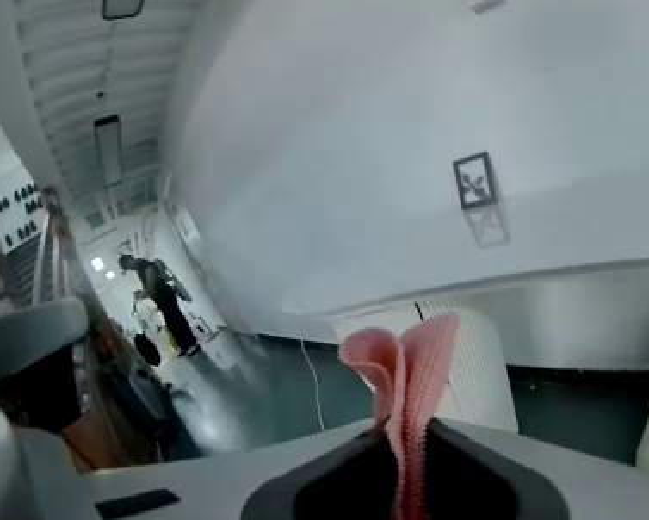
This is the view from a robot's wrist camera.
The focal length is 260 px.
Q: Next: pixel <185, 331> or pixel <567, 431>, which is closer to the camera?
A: pixel <567, 431>
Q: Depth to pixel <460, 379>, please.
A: 0.46 m
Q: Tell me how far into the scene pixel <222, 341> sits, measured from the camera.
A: 3.70 m
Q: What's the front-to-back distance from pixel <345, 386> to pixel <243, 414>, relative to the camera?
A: 0.31 m
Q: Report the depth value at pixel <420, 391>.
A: 0.08 m
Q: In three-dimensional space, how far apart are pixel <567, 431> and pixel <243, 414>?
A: 1.91 m
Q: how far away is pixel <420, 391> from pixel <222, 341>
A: 4.07 m
